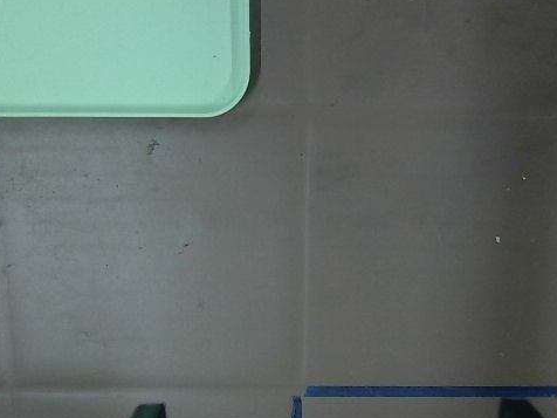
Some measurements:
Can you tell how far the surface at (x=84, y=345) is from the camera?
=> 17.9 inches
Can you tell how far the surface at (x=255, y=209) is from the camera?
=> 17.0 inches
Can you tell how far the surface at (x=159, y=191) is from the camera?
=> 16.9 inches
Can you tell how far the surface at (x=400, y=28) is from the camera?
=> 16.0 inches
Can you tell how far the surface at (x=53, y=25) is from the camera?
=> 15.9 inches
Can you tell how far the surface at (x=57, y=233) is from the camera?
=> 17.2 inches
